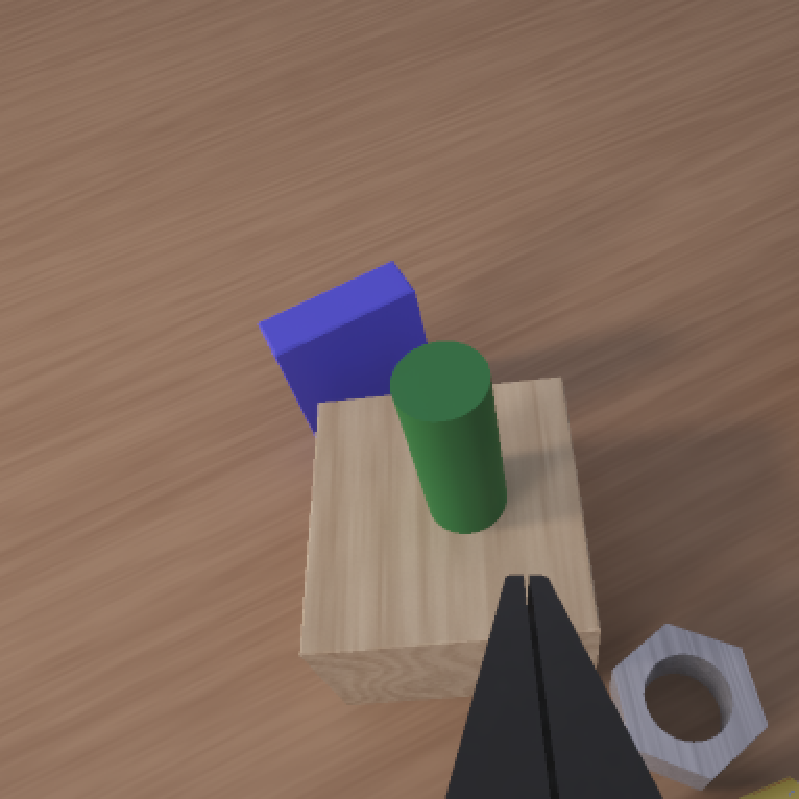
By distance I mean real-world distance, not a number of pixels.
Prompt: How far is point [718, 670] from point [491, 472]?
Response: 0.093 m

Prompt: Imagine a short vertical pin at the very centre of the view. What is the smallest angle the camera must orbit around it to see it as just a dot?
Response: 38 deg

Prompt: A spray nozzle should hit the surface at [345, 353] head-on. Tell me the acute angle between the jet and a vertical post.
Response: 90 deg

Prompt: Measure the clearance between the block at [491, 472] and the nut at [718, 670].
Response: 0.005 m

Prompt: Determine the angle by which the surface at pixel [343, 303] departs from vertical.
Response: 90 deg

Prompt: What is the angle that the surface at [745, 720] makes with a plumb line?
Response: 90 deg

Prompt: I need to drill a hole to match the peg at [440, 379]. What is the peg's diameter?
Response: 0.024 m

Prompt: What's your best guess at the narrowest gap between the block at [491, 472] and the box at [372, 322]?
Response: 0.014 m

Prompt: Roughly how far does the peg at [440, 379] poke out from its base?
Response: 0.057 m

